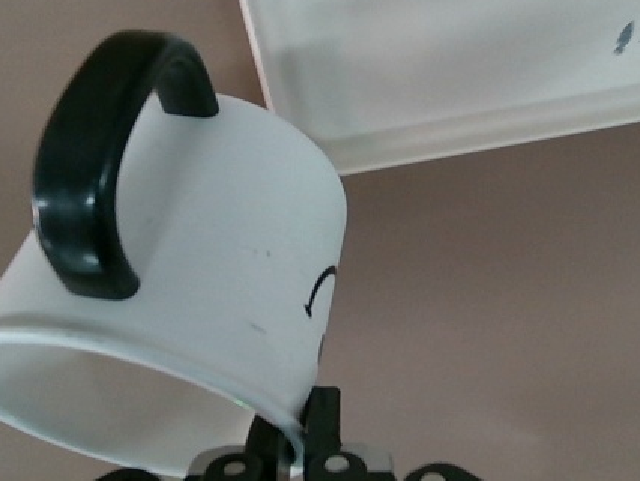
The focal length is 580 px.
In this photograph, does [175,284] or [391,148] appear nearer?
[175,284]

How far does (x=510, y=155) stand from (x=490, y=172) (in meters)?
0.015

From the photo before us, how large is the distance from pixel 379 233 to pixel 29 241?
0.844 ft

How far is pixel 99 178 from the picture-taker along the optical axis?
9.4 centimetres

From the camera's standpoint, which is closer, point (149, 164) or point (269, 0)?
point (149, 164)

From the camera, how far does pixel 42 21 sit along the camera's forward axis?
0.285 metres

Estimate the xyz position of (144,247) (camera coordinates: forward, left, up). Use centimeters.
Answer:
(11.8, 3.5, -0.1)

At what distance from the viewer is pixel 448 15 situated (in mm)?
287

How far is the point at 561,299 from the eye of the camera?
39.8cm

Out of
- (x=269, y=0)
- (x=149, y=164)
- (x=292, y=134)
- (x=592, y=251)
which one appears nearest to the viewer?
(x=149, y=164)

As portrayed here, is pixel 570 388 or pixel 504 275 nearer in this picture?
pixel 504 275

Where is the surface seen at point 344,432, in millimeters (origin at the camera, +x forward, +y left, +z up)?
(468, -20, -150)

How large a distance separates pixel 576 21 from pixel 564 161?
0.083 metres

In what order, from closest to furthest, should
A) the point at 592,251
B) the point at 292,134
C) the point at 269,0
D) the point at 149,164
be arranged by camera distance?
the point at 149,164, the point at 292,134, the point at 269,0, the point at 592,251

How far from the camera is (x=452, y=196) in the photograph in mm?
348

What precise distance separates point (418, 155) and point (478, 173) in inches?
1.69

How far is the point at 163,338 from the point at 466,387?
371 mm

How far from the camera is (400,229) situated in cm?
36.1

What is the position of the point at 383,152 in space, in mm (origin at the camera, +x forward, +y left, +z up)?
(325, -36, 50)

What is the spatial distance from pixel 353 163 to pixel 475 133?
0.230ft

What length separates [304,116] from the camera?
315mm

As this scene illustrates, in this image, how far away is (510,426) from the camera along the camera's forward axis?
18.60 inches

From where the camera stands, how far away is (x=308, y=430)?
0.452 feet
